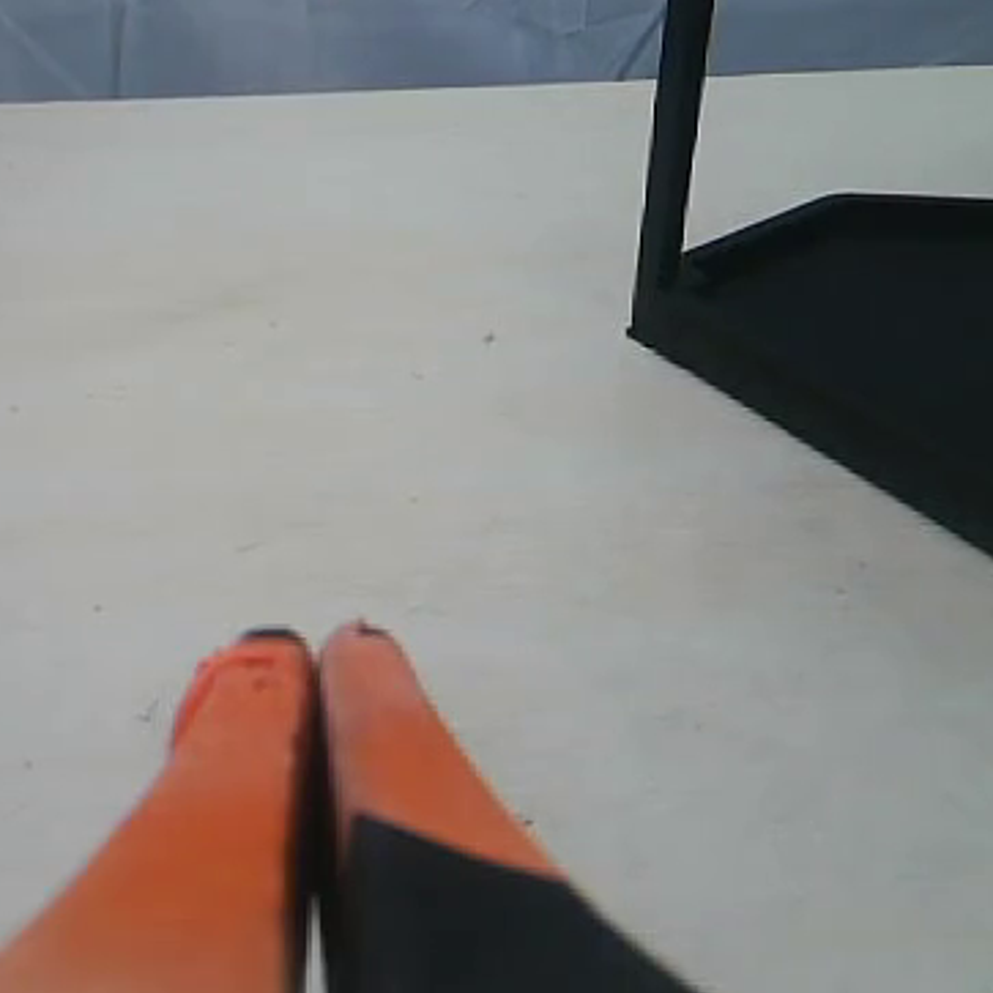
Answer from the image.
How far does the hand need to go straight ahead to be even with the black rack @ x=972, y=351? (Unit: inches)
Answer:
13.5 in
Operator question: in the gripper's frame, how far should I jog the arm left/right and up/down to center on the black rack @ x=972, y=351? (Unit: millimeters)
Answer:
right by 232 mm, down by 89 mm
